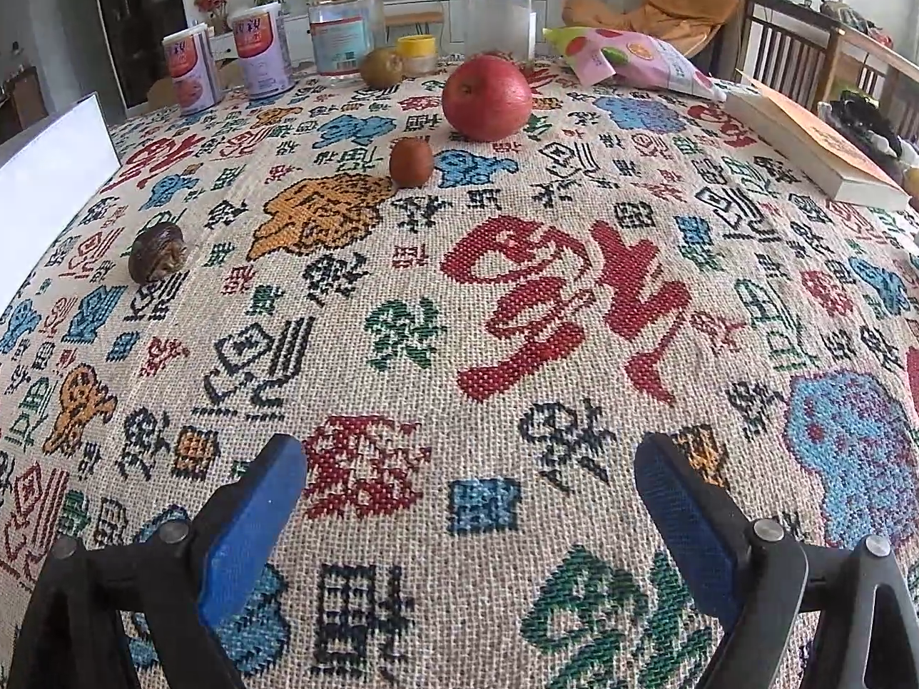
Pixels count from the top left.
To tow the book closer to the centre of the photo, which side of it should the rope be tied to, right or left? left
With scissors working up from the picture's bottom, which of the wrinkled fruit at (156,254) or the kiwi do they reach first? the wrinkled fruit
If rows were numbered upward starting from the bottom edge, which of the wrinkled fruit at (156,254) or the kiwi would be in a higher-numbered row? the kiwi
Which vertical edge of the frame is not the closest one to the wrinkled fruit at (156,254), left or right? right
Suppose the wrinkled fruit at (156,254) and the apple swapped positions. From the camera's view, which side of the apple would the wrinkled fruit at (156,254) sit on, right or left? right
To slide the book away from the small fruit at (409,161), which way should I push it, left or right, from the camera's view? right
